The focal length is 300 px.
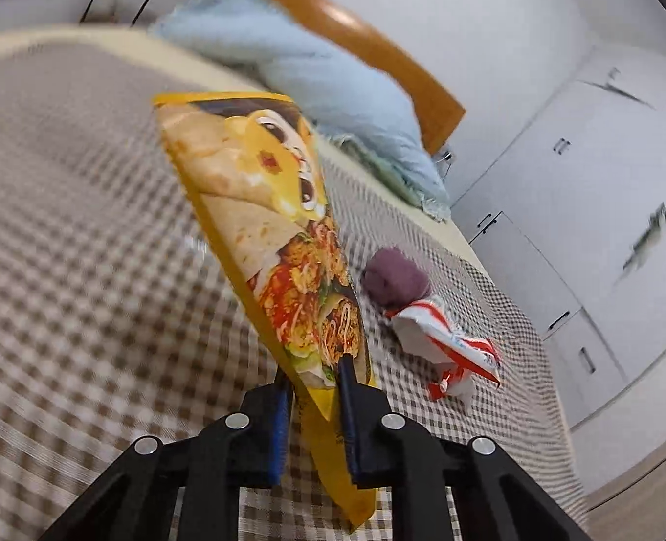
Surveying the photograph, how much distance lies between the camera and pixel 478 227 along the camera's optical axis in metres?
1.721

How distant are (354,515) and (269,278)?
13.4cm

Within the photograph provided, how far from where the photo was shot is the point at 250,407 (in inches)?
3.24

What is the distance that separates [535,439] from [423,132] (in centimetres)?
169.2

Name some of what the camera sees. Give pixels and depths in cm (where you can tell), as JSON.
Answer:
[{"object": "bed", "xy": [49, 278]}, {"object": "yellow printed snack wrapper", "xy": [269, 234], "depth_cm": 8.9}]

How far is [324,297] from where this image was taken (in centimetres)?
11.0

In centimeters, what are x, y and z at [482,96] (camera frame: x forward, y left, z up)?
(155.1, -98.9, 114.3)

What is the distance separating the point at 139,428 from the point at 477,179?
223.5cm

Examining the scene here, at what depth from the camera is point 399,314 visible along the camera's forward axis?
250 millimetres

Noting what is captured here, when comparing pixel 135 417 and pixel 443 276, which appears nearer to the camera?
pixel 135 417

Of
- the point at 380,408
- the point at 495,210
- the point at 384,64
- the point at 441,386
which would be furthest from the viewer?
the point at 495,210

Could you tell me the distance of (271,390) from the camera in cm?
9.0

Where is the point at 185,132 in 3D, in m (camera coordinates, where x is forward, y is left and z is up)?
(0.071, 0.040, 0.039)

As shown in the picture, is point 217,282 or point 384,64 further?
point 384,64

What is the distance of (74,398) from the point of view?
80 mm

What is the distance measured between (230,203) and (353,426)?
0.235 ft

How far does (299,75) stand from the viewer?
2.802 ft

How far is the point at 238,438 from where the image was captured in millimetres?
67
